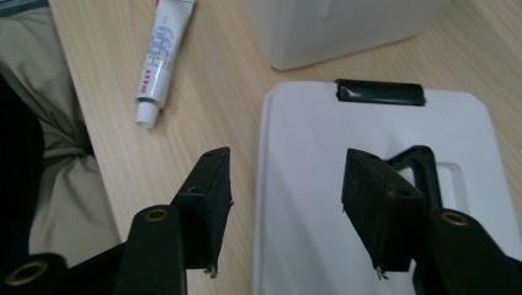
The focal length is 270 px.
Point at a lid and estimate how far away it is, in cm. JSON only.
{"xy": [314, 171], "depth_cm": 18.6}
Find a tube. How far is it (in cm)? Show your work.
Position in the image: (163, 58)
Edges: (146, 57), (174, 65)
Span in pixels = sqrt((174 - 146)^2 + (65 - 57)^2) = 29 px
True span: about 2.2 cm
Depth = focal length * true span / span in pixels = 270 * 2.2 / 29 = 20.5 cm
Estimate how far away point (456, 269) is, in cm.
5.1
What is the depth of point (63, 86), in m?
0.325
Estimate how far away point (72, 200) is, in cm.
27.4
